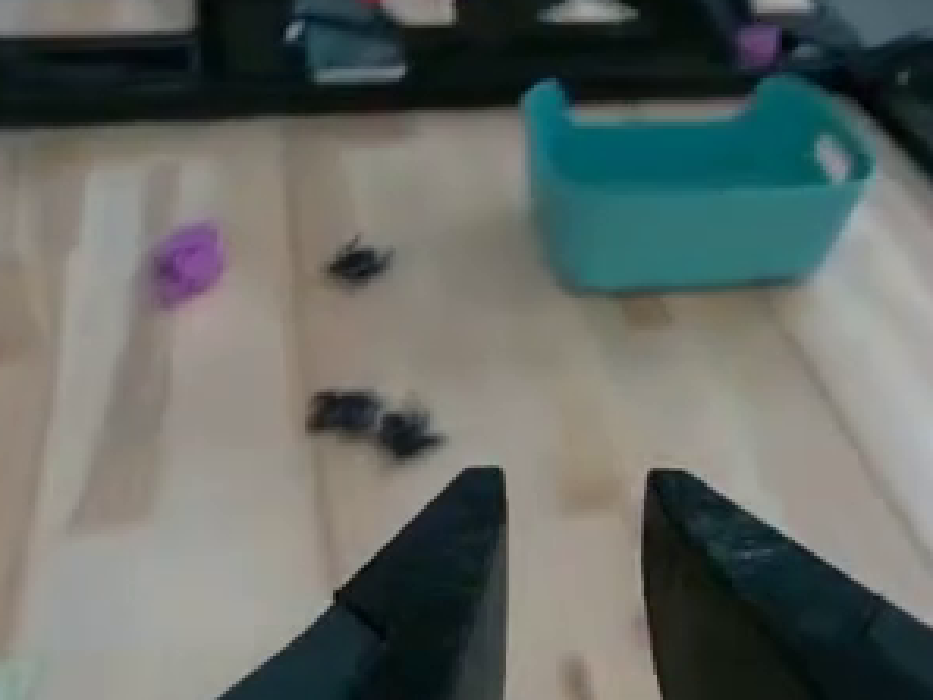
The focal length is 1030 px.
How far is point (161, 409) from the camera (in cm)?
39.7
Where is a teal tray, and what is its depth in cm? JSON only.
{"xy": [683, 205], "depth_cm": 43.5}
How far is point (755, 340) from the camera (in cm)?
45.4
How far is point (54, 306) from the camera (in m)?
0.437
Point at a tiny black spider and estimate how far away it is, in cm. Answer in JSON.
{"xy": [403, 425], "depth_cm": 39.4}
